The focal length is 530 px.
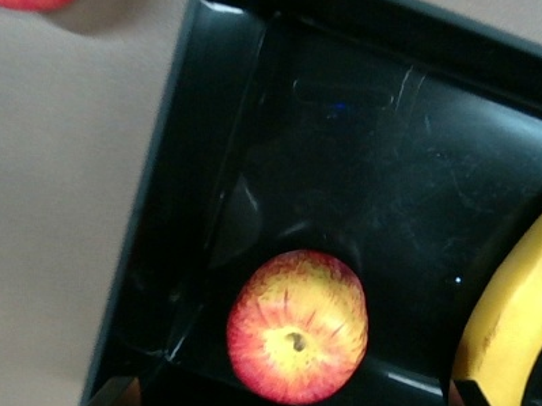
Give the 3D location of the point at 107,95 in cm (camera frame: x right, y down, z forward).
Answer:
(-9.1, -6.0, 30.8)

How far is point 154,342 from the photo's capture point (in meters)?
0.297

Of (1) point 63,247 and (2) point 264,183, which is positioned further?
(1) point 63,247

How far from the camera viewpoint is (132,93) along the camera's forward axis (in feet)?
1.001

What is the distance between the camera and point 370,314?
31.0 cm

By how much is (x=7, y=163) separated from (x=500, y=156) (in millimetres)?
284

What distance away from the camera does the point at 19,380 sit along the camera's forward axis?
1.176 ft

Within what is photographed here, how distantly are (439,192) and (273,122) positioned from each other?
10.0 centimetres

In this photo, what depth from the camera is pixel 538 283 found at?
0.830ft

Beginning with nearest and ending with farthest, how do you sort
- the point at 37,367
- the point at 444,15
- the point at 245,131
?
1. the point at 444,15
2. the point at 245,131
3. the point at 37,367

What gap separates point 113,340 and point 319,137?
146 millimetres

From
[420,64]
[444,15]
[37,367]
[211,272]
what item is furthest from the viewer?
[37,367]

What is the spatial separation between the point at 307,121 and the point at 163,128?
106mm

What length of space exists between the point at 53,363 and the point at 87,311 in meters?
0.045

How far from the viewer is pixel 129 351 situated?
26.5 cm

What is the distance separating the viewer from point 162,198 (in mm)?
231

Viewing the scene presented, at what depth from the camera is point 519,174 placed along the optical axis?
279mm

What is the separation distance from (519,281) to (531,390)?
0.303 ft

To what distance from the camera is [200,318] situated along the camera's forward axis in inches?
12.93

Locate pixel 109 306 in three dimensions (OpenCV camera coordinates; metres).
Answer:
(-0.066, 0.043, 0.224)

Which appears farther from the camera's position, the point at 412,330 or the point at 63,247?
the point at 63,247

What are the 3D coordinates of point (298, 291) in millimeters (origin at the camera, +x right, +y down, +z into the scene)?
(13, 42, 248)

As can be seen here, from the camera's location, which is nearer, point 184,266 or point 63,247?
point 184,266
